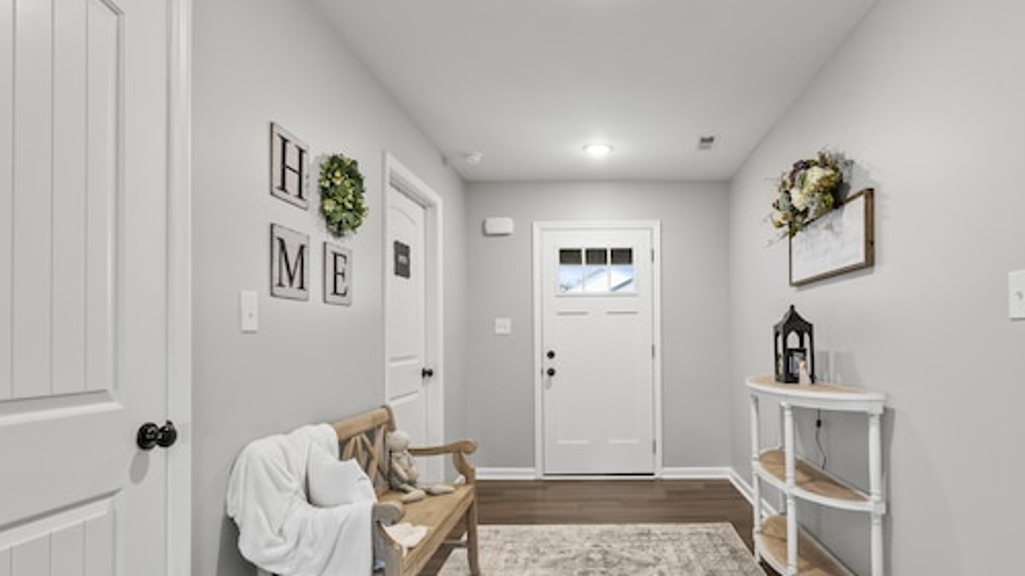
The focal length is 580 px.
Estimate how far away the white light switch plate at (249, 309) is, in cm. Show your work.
Edges: (249, 290), (249, 333)
Physical span ≈ 13.1 cm
Span in pixels = 333 - 290 = 43 px
Depth = focal length * physical span / span in pixels = 580 * 13.1 / 43 = 176.7 cm
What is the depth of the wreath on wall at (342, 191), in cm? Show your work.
Edges: (340, 153), (344, 238)
Physical span ≈ 34.1 cm
Span in pixels = sqrt((344 - 340)^2 + (238 - 153)^2) = 85 px
Depth = focal length * physical span / span in pixels = 580 * 34.1 / 85 = 232.7 cm
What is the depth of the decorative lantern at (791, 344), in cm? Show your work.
Edges: (791, 304), (794, 384)
Physical span ≈ 37.1 cm
Span in pixels = sqrt((794 - 791)^2 + (384 - 304)^2) = 80 px
Depth = focal length * physical span / span in pixels = 580 * 37.1 / 80 = 269.0 cm
